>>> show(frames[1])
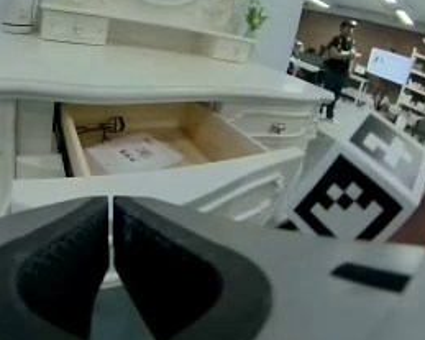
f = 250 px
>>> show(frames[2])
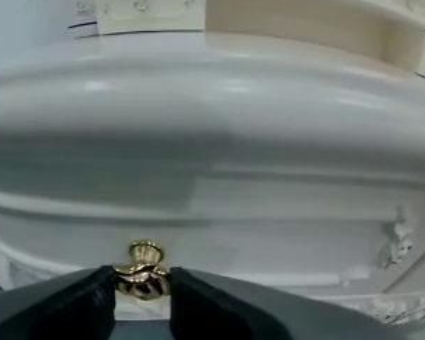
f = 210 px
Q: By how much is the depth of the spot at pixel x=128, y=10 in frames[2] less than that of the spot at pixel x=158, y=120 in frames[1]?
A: 30.7 cm
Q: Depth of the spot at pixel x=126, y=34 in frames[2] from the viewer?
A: 27.3 cm
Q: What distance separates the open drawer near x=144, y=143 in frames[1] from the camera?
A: 48.2 cm
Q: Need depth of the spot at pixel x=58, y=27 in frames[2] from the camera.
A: 36.6 cm
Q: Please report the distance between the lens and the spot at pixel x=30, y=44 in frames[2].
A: 37.7 cm
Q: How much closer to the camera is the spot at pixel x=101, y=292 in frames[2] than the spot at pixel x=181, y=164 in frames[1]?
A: 41.0 cm
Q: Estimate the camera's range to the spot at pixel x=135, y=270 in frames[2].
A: 9.5 cm
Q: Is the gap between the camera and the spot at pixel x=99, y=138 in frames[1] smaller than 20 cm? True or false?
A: False
